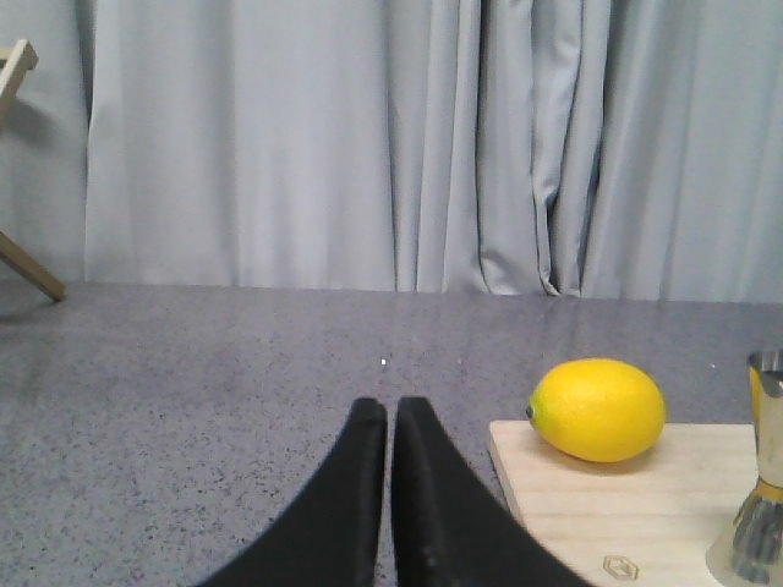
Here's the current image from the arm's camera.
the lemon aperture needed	78 millimeters
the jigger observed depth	300 millimeters
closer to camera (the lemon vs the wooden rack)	the lemon
